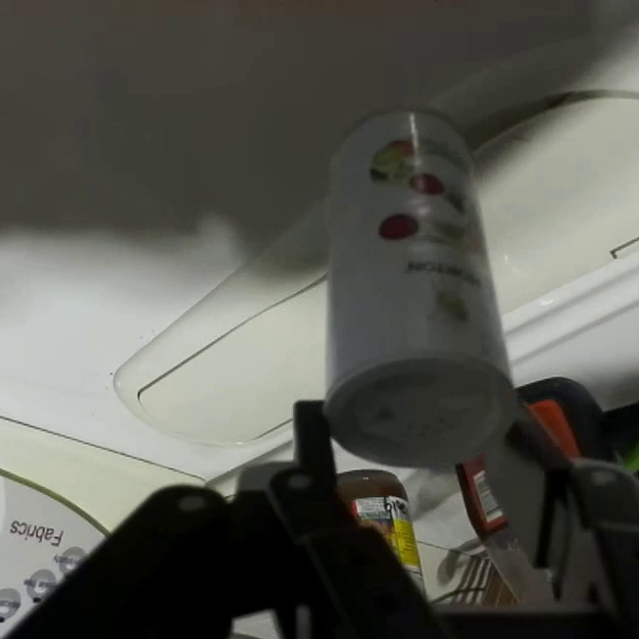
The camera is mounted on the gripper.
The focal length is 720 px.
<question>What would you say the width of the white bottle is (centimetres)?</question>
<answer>3.8 centimeters</answer>
